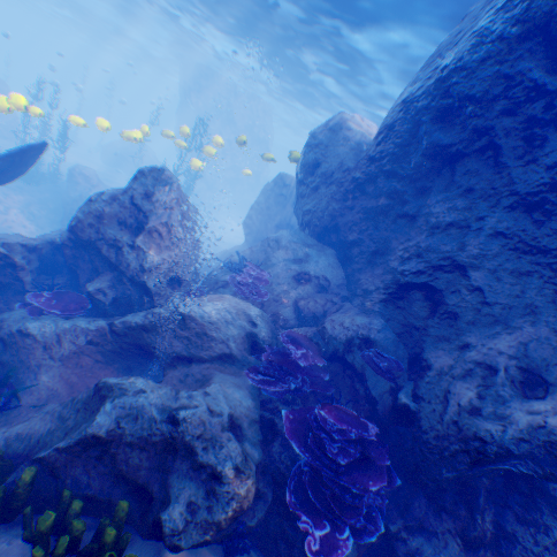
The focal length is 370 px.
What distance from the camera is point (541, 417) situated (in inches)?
165

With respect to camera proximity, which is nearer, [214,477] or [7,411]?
[214,477]

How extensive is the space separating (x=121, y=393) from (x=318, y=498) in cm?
309

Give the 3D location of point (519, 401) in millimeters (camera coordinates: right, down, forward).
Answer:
(3240, 1653, 4584)

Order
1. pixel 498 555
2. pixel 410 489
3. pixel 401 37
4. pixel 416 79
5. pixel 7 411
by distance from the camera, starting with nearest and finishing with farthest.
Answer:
1. pixel 498 555
2. pixel 410 489
3. pixel 7 411
4. pixel 416 79
5. pixel 401 37

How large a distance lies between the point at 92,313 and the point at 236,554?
6215mm

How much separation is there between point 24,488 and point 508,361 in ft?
21.3

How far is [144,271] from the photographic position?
8143mm

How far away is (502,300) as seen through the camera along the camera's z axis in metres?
5.78

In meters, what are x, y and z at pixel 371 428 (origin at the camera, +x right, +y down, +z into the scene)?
(1.41, 2.28, 5.32)

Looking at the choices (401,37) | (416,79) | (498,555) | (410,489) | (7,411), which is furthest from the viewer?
(401,37)

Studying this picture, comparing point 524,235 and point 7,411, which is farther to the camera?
point 7,411

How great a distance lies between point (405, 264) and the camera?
7243mm

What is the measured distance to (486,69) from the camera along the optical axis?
6364 millimetres

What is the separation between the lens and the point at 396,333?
7.23 m

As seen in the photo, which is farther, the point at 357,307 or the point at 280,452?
the point at 357,307

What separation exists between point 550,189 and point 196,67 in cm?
3865

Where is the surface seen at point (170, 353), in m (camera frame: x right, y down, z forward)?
(-2.03, 1.47, 7.16)

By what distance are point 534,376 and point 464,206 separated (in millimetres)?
3324

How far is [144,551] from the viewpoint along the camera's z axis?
4.40 metres

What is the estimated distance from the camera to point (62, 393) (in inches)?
277

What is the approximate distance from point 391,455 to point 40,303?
7350 millimetres

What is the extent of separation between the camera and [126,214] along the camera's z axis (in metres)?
8.50
